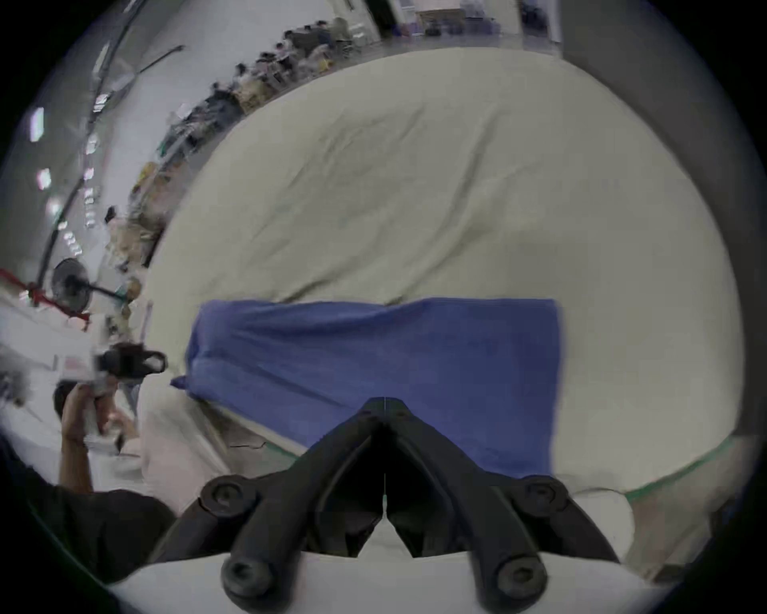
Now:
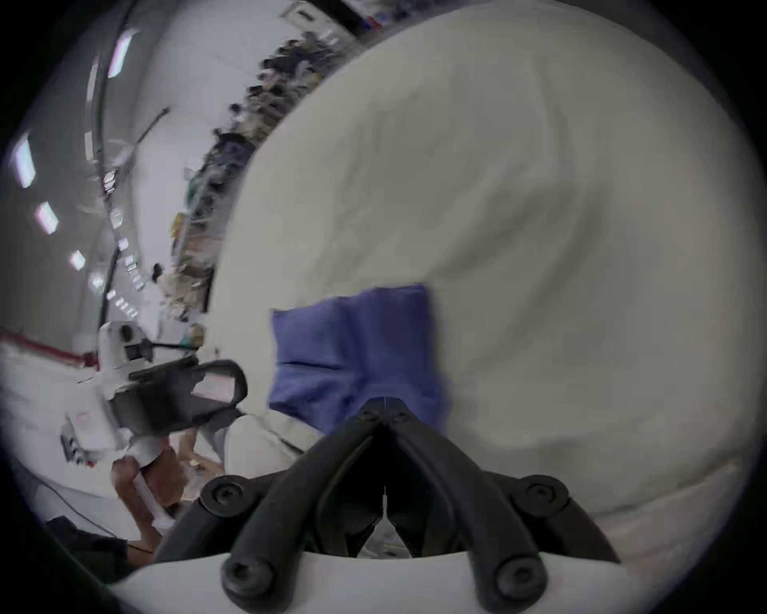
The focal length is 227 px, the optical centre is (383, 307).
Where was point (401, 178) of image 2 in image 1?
[330, 192]
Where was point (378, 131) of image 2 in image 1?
[333, 145]
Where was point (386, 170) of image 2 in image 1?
[323, 181]
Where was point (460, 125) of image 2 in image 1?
[393, 158]
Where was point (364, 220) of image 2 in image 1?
[292, 218]
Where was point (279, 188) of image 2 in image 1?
[242, 167]
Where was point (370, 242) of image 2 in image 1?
[290, 237]
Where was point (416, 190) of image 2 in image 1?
[336, 204]
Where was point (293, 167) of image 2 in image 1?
[260, 153]
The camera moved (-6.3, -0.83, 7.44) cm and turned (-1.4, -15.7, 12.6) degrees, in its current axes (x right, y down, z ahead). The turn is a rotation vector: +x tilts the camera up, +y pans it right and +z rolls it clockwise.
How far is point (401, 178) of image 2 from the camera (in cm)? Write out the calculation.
Same point in image 1: (330, 192)
Lens distortion: too large to triangulate
Depth ≈ 30.2 cm
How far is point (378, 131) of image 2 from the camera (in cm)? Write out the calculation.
Same point in image 1: (333, 145)
Lens distortion: too large to triangulate
Depth ≈ 36.0 cm
